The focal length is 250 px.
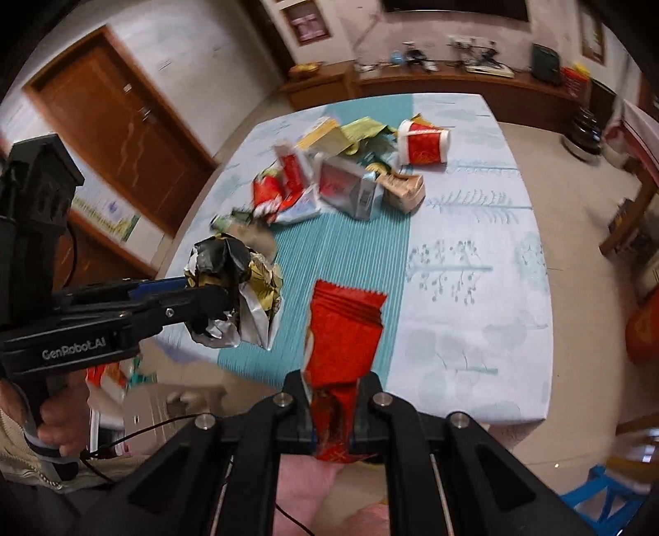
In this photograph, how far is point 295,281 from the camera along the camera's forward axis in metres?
0.328

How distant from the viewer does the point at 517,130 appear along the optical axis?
1.101 meters

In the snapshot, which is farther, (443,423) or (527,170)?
(527,170)

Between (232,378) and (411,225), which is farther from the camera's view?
(232,378)

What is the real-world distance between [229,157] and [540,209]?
8.169ft

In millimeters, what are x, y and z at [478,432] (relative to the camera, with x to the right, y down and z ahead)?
(48, 48, 61)

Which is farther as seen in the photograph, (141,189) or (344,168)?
(141,189)

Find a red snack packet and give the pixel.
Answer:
(341, 330)

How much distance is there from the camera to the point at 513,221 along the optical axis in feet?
0.841

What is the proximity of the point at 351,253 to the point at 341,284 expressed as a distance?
44 millimetres

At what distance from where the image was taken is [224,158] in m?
2.133

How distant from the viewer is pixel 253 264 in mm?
169

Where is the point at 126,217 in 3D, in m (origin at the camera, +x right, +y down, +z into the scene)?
(-1.504, -0.494, 1.362)

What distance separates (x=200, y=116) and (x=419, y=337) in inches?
104.95

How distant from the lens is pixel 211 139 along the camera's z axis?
2.022m

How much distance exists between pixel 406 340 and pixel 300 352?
12.0 centimetres

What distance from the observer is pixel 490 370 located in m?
0.202

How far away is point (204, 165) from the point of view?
205.3 cm
